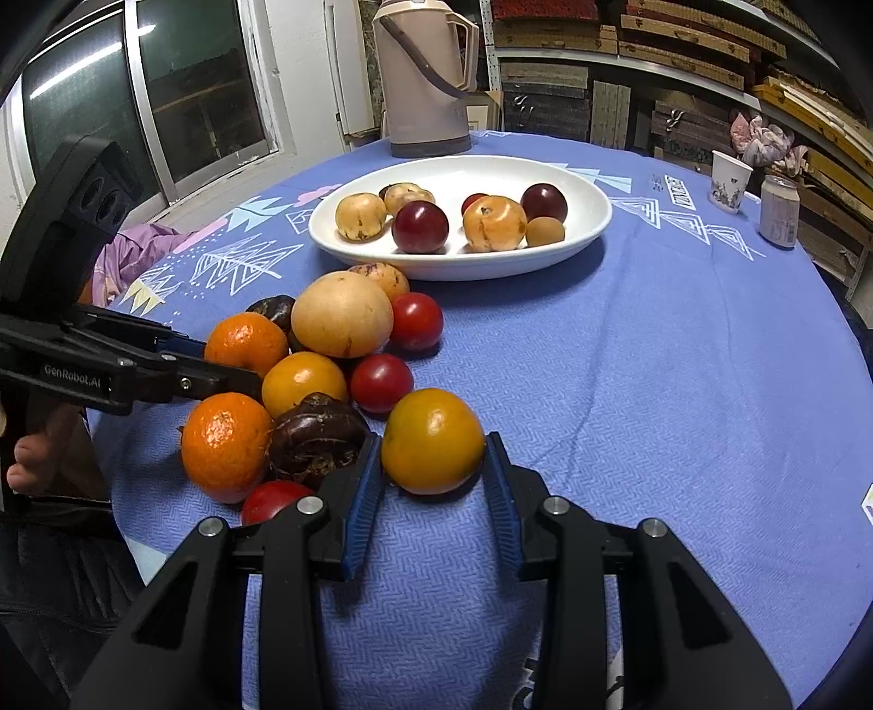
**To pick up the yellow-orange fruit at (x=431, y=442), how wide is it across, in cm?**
Close to 3.5 centimeters.

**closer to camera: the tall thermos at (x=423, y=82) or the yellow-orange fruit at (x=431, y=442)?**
The yellow-orange fruit is closer to the camera.

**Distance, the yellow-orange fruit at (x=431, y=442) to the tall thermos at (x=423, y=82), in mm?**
Best guess: 584 millimeters.

